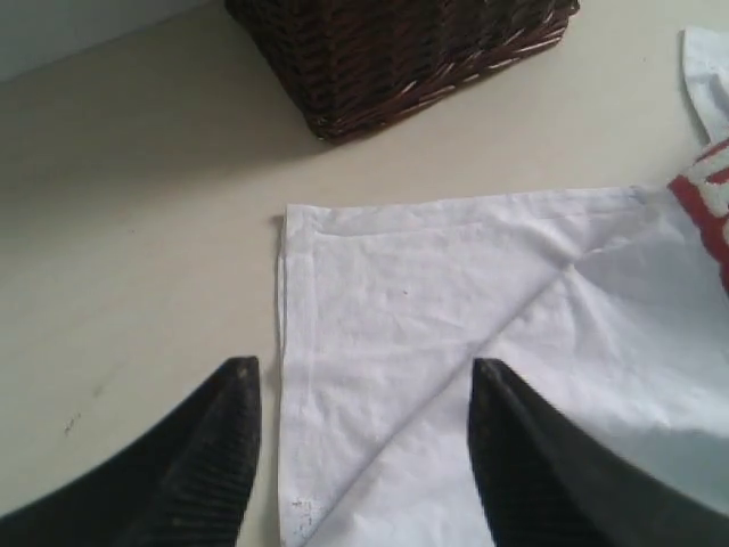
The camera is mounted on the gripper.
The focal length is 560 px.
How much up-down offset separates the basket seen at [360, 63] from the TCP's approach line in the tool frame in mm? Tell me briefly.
Approximately 54 mm up.
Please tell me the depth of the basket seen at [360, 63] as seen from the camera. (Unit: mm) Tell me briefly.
About 417 mm from the camera.
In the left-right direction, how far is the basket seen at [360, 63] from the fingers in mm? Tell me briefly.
Around 3 mm left.
